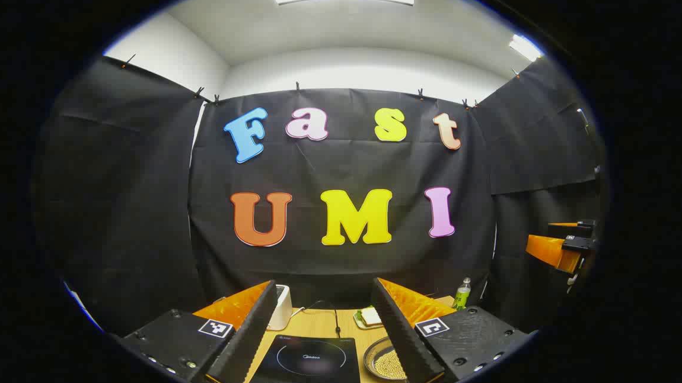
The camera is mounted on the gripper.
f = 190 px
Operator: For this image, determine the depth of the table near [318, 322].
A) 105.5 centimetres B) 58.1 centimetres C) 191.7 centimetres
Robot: B
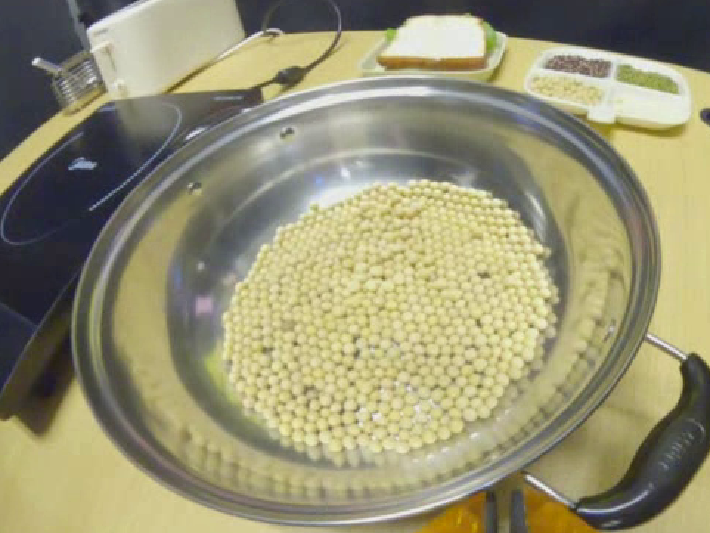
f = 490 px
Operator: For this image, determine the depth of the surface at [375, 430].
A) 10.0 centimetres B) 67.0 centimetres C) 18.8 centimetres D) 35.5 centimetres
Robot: C
